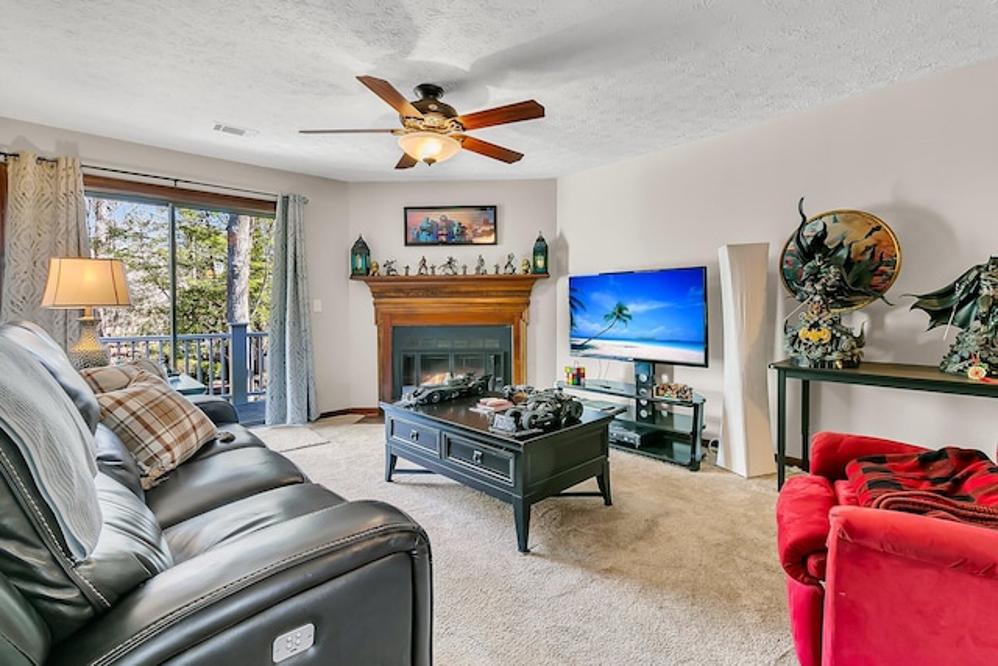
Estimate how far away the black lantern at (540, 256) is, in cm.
468.8
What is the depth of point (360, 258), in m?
4.832
